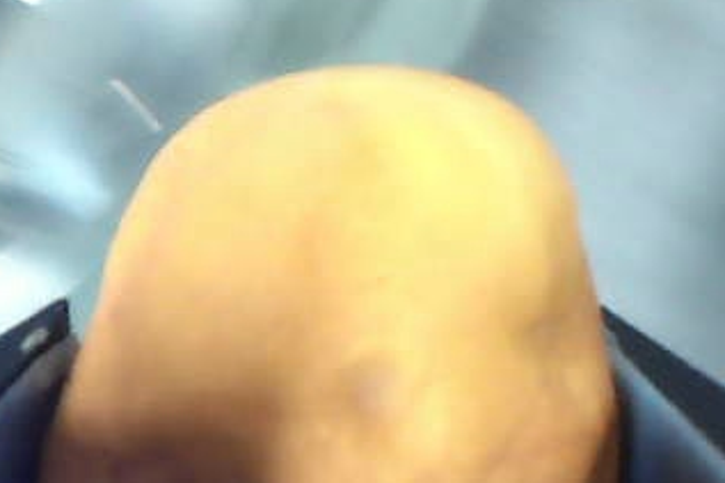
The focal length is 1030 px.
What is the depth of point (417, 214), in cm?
9.8
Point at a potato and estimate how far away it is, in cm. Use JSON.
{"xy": [341, 383], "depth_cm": 9.0}
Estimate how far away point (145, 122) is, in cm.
21.9
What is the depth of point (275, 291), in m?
0.10
